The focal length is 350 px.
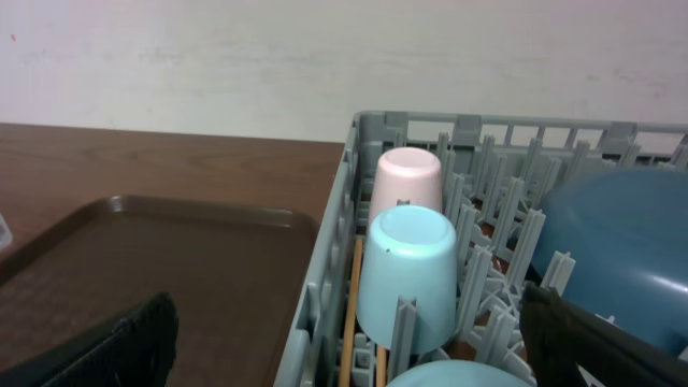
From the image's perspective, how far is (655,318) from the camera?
0.224m

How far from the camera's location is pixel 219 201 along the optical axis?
0.462 meters

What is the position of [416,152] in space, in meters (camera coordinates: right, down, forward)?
(0.072, -0.038, 0.330)

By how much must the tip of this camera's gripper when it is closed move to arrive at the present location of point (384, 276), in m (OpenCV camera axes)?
(0.028, 0.020, 0.129)

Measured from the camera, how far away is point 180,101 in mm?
635

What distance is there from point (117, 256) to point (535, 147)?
50.4 centimetres

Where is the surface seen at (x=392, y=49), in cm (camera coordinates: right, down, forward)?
(8.0, -21.9, 53.7)

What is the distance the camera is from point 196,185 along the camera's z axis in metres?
0.498

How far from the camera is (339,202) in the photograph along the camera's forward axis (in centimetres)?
27.5

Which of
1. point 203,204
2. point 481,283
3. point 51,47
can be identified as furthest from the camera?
point 51,47

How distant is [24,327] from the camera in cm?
28.6

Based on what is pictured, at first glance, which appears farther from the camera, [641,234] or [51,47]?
[51,47]

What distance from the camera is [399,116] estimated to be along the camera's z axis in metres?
0.461

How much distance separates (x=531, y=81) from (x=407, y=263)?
0.454 m

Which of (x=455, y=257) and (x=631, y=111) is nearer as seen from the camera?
(x=455, y=257)

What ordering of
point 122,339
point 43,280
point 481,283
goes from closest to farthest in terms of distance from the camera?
point 122,339
point 481,283
point 43,280

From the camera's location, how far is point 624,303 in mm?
235

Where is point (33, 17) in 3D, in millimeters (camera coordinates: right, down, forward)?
(-530, -301, 598)

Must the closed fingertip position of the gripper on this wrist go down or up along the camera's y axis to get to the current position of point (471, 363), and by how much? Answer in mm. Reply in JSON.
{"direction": "down", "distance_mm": 46}

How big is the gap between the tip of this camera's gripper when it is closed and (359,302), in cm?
17.0

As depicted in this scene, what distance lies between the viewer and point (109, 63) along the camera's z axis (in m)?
0.619

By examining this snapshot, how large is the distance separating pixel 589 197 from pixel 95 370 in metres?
0.342

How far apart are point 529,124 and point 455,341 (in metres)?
0.299

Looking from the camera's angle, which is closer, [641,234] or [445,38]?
[641,234]

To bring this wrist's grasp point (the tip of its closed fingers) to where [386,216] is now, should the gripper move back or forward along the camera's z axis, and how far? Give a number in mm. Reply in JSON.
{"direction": "forward", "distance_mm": 148}

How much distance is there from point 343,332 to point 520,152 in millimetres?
340

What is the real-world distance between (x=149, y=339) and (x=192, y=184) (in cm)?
45.2
